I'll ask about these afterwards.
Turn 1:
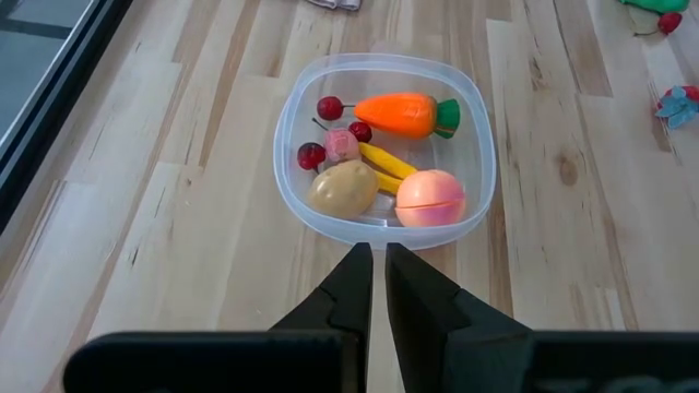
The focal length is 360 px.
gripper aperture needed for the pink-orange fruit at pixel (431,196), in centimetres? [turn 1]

5.3 cm

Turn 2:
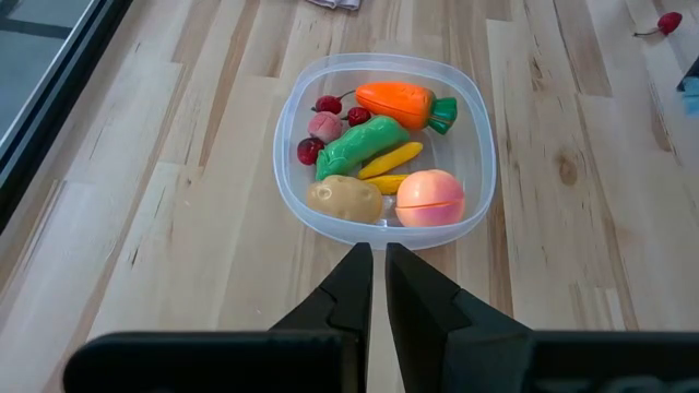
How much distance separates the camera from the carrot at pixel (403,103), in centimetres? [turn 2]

30.5 cm

